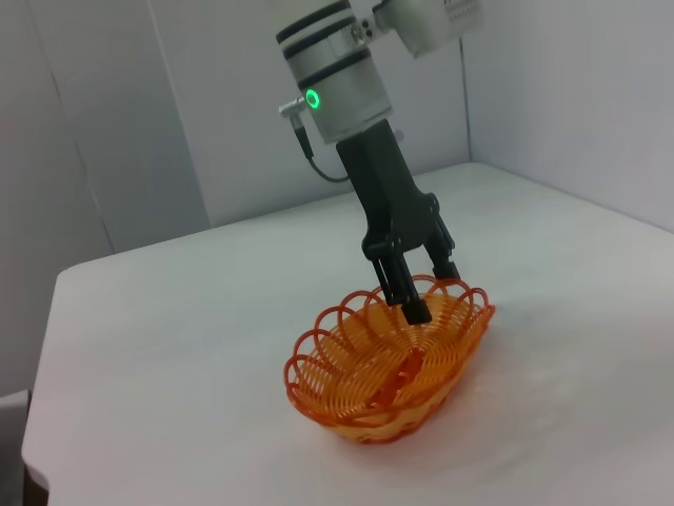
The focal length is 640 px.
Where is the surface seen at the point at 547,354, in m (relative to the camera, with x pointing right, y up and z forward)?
(0.147, -0.072, 0.464)

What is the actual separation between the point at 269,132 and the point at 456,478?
1.931 ft

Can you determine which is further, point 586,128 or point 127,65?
point 127,65

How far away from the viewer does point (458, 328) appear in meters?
0.480

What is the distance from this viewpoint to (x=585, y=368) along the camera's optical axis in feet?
1.451

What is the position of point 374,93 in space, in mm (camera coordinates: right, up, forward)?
(19, 103, 408)

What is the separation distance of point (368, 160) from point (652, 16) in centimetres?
32.2

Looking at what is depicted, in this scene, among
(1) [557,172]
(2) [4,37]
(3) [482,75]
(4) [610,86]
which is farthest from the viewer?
(2) [4,37]

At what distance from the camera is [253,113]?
0.837 metres

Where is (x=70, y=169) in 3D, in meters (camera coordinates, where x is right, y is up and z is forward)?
(-0.447, 0.140, 1.050)

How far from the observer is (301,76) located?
405 millimetres

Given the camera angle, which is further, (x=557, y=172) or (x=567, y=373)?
(x=557, y=172)

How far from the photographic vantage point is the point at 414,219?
0.434 meters

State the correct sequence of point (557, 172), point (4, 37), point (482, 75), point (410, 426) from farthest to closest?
point (4, 37) > point (482, 75) > point (557, 172) > point (410, 426)

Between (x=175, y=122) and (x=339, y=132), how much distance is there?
72.3cm

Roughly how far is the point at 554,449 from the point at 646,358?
114 millimetres

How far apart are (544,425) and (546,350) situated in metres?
0.084

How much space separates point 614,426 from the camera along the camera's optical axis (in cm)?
38.6

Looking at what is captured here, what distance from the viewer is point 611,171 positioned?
0.666 metres

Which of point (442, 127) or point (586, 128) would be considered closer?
point (586, 128)

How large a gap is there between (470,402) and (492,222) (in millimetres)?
322

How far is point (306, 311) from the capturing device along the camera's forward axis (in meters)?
0.589

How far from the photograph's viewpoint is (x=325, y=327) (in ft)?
1.821
